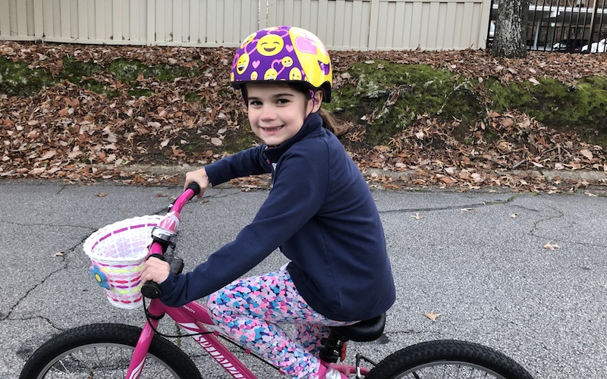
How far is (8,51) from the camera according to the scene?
8656 millimetres

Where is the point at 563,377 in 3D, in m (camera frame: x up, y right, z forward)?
(-0.99, 1.36, 2.64)

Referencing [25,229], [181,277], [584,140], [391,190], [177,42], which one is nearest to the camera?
[181,277]

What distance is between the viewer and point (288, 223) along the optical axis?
1.62m

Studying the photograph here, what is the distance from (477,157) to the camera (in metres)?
6.80

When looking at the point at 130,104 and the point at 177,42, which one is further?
the point at 177,42

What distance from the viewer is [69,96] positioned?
7.83 metres

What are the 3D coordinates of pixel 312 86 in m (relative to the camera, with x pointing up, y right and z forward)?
(0.36, 0.03, 1.74)

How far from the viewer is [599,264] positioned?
3988 millimetres

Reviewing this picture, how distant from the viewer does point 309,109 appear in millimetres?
1824

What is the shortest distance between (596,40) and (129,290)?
11.7 m

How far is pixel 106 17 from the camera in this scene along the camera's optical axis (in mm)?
9508

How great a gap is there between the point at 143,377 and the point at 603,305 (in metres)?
2.98

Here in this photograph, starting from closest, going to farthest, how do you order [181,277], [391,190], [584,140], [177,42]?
1. [181,277]
2. [391,190]
3. [584,140]
4. [177,42]

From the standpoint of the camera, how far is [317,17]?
9.60m

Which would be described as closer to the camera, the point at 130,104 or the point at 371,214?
the point at 371,214

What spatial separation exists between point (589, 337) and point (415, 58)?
672cm

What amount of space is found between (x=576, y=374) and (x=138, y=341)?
225cm

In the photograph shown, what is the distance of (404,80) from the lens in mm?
7965

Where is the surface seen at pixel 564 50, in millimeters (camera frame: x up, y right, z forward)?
(2908, 5459, 10523)

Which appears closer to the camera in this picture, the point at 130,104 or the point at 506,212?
the point at 506,212

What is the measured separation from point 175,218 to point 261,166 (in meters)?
0.55

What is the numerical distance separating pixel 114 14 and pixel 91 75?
1.85 m
